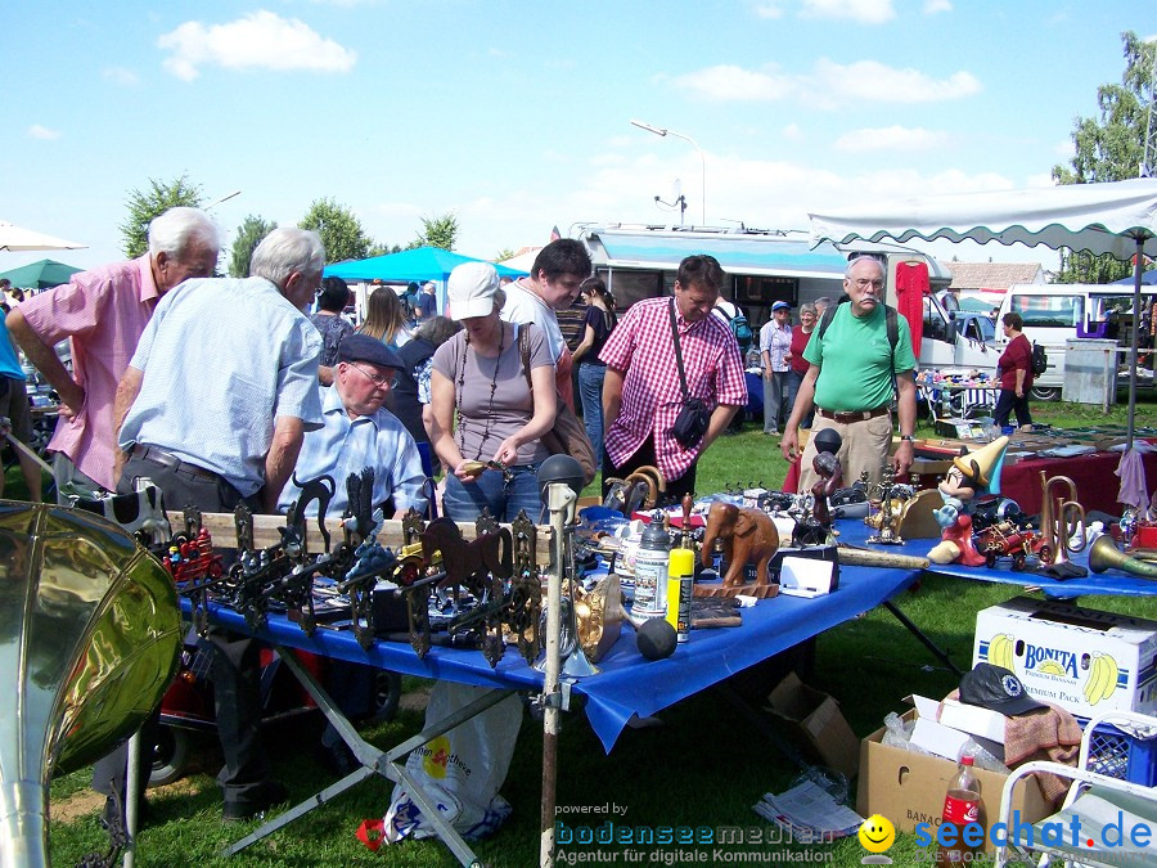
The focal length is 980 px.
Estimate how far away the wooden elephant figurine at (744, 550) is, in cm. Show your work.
Endpoints: (729, 503), (729, 588)
True span ≈ 24.2 cm
Span in the image = 588 - 503 = 85 px
Depth = focal length · true span / span in the image = 980 · 24.2 / 85 = 279.0 cm
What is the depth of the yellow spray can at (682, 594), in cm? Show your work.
Endpoints: (686, 547), (679, 642)
True span ≈ 23.4 cm
Span in the image = √((686 - 679)² + (642 - 547)²) = 95 px
Depth = focal length · true span / span in the image = 980 · 23.4 / 95 = 241.4 cm
